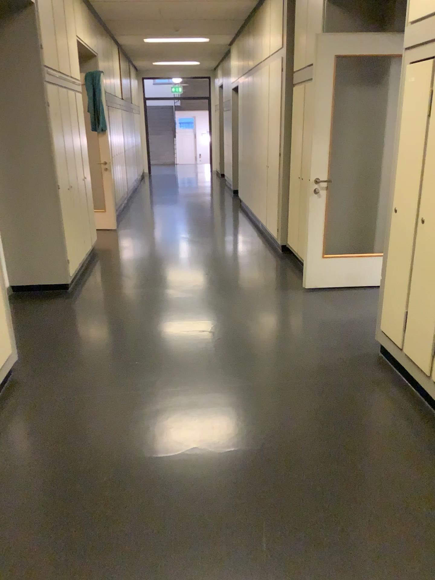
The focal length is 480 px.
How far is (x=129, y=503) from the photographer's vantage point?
1.98m

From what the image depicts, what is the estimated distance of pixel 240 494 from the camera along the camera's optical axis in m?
2.02

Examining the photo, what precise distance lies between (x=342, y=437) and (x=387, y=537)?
0.59m

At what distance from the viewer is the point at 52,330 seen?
365 centimetres

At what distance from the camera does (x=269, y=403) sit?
2658 mm

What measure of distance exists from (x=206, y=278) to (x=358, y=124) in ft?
6.56

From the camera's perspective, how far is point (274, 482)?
208 cm

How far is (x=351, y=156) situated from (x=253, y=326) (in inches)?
74.7

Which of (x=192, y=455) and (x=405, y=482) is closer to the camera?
(x=405, y=482)

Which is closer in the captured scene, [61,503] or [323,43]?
[61,503]

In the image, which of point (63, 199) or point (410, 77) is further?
point (63, 199)

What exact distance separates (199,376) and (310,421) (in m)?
0.78

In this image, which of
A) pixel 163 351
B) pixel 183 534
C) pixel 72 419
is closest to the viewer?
pixel 183 534

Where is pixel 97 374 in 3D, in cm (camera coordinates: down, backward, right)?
(57, -302, -75)

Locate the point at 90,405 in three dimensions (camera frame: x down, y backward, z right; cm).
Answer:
(68, -268, -70)

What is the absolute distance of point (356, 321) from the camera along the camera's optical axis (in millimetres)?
3684

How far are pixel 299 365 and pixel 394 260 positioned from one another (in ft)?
2.86

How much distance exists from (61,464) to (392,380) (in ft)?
6.19

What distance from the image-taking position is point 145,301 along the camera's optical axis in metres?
4.23

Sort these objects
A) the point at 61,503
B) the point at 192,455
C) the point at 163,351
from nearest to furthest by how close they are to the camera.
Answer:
the point at 61,503 → the point at 192,455 → the point at 163,351

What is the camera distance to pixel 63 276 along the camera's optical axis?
179 inches

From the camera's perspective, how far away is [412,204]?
266cm

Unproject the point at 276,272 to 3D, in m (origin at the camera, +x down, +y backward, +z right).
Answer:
(-0.12, -4.91, 0.61)
